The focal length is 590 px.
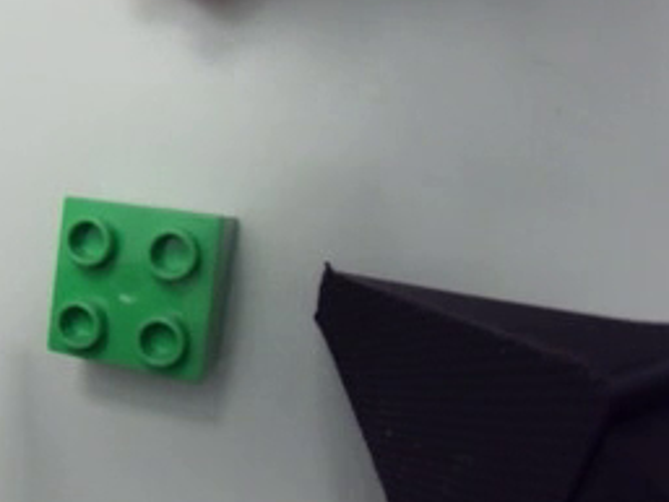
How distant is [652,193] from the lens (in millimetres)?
125

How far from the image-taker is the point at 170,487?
127 millimetres

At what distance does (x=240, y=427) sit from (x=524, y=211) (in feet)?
0.248

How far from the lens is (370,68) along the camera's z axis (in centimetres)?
12.2

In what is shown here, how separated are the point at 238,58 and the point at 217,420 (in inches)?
3.12

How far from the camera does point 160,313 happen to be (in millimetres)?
104

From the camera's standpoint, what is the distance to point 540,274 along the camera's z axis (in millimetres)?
125

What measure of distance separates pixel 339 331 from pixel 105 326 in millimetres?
44

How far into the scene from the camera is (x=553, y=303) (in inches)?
4.95

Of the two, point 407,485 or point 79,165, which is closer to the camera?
point 407,485

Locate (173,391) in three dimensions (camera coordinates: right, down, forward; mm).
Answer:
(-34, 32, 125)

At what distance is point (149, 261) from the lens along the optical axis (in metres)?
0.101

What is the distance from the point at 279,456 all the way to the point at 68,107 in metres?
0.093

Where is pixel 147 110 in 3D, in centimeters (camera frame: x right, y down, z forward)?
(-4.0, -3.0, 12.1)

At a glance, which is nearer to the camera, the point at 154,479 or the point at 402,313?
the point at 402,313

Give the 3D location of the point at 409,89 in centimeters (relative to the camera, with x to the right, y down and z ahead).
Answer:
(1.7, -3.3, 12.2)

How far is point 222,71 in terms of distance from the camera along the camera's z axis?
4.77 inches

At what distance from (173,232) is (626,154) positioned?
0.331 ft

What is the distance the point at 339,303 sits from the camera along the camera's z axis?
113mm
